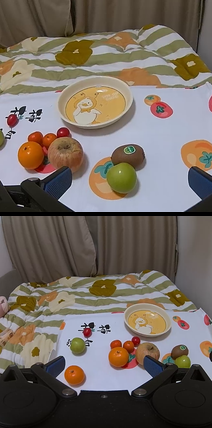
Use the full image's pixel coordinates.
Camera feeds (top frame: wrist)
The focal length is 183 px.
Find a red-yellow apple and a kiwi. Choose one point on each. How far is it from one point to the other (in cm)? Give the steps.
Red-yellow apple: at (65, 154), depth ≈ 31.3 cm
Kiwi: at (128, 154), depth ≈ 34.0 cm
Gap in the image plane ≈ 11.4 cm
Depth gap = 34.0 − 31.3 = 2.7 cm
Distance = √(gap in the image plane² + depth gap²) = √(11.4² + 2.7²) = 11.7 cm
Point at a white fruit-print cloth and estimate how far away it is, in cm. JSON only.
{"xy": [175, 146], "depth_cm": 39.8}
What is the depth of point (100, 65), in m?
0.949
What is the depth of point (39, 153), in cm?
34.5
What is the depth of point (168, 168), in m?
0.360
